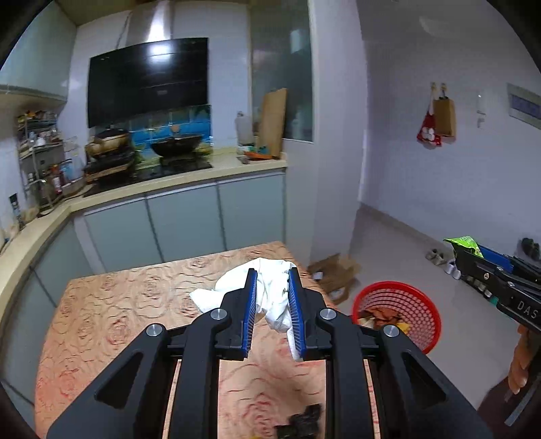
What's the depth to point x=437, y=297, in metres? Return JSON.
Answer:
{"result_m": 1.074}
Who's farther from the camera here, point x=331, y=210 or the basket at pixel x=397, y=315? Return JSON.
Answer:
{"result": "point x=331, y=210"}
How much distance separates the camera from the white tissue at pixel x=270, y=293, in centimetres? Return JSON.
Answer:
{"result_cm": 12.8}
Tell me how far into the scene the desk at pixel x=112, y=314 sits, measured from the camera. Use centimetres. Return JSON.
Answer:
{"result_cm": 31.5}
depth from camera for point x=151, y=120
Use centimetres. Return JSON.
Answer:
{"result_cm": 112.7}
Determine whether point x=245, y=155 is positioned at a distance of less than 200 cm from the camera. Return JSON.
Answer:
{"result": true}
